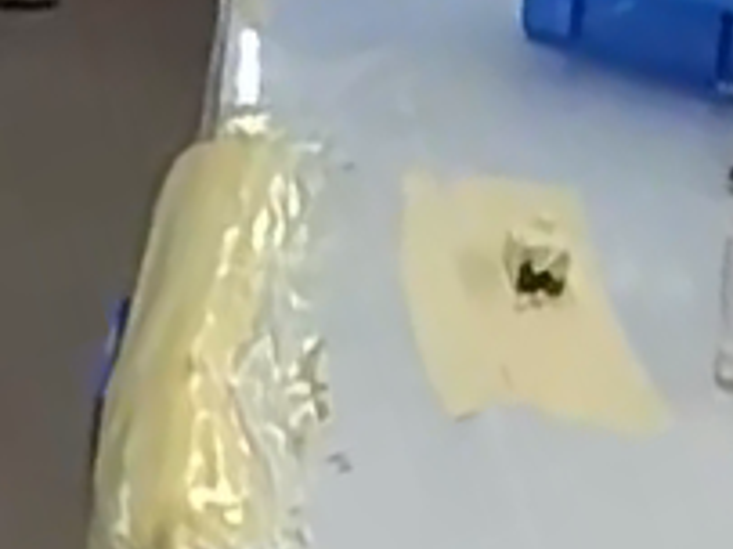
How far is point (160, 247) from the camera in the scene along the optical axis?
1.022 meters

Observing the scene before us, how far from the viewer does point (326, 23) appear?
159.3cm

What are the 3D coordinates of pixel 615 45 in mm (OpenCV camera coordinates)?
(182, -167, 1510)

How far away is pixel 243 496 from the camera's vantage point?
0.789m

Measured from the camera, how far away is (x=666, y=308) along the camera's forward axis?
1236mm

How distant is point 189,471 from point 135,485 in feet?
0.069

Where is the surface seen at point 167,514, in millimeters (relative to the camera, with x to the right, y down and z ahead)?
(-72, 88, 757)

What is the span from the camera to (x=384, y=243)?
1065 mm

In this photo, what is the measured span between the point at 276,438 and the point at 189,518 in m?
0.089

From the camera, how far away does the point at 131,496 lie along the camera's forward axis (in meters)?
0.776

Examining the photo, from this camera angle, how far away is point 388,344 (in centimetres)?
94.2

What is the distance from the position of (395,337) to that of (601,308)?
13.6cm

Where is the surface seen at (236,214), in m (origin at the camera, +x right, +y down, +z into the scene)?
(-0.067, -0.031, 1.086)

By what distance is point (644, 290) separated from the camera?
124.0cm

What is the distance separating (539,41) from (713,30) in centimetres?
17.9

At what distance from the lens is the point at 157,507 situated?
2.503 feet
